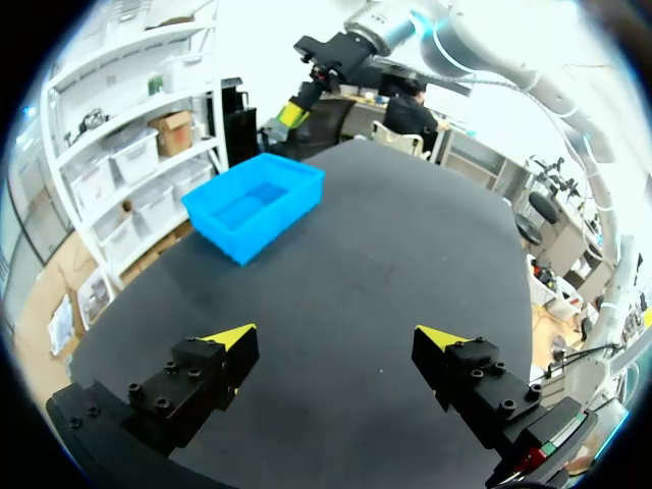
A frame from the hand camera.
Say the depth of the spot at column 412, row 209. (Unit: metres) 0.477 m
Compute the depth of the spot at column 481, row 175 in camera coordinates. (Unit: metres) 2.190 m
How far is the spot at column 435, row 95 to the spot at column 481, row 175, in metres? 1.267 m
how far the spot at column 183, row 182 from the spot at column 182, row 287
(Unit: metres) 1.235 m
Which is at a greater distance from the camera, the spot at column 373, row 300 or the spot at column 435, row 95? the spot at column 435, row 95
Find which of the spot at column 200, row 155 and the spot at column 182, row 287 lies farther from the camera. the spot at column 200, row 155
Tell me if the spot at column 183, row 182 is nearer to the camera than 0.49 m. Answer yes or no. no
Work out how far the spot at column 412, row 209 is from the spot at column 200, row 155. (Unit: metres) 1.739 m
